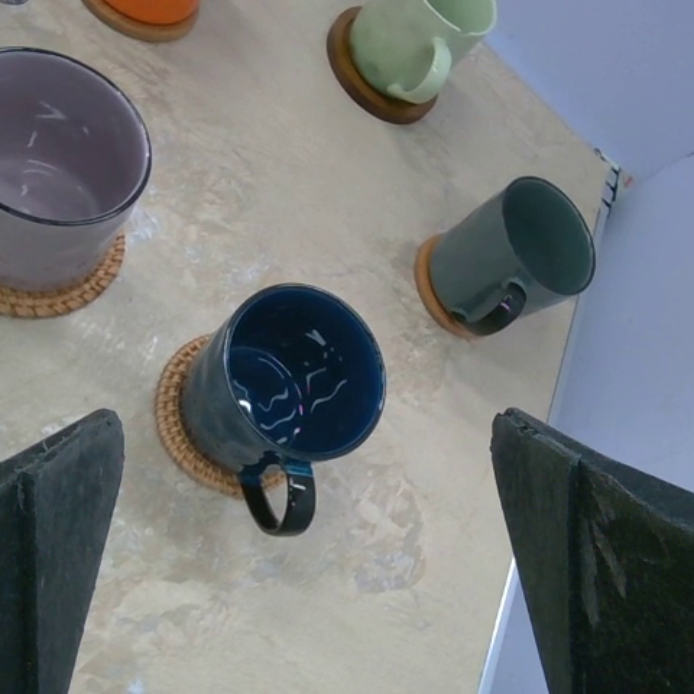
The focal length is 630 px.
For the fingers to line up with the brown coaster seen at <23, 304>, the hand should shift 6.0 inches left.
Along where the gripper points, the separation between its tips and the brown coaster seen at <23, 304> is 5.8 inches.
Lining my fingers up with the dark blue cup seen at <286, 376> takes a sideways move of 0.6 inches left.
To be in line with the purple-grey cup seen at <44, 158>, the fingertips should slide 5.6 inches left.
Between the pale green cup seen at <415, 36> and the dark grey-green cup seen at <512, 259>, the end-of-arm tool is nearest to the dark grey-green cup.
Along the gripper's pointing direction, the dark blue cup seen at <286, 376> lies ahead of the fingertips by 5.8 inches.
Only counting the approach direction, the purple-grey cup seen at <44, 158> is forward of the fingertip plane by 8.2 inches.
